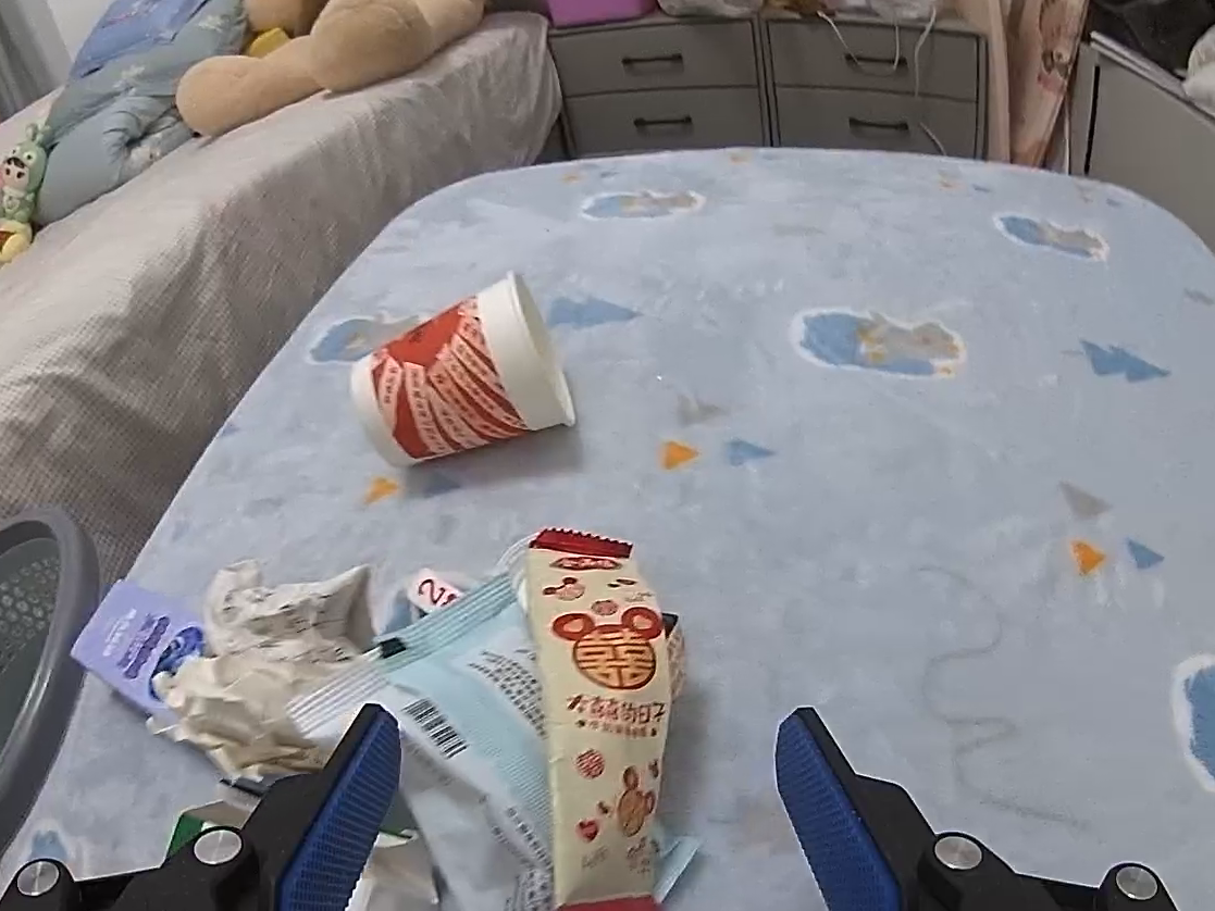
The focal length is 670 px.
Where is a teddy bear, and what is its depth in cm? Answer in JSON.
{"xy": [344, 21], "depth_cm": 73.5}
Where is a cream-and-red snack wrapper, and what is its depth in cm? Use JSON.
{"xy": [597, 624], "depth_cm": 17.7}
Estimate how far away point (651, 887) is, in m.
0.152
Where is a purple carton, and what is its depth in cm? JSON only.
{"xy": [138, 639], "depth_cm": 22.3}
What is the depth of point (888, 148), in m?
1.151
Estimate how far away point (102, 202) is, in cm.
97.7
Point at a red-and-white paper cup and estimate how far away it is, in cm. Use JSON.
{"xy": [476, 374], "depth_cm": 25.0}
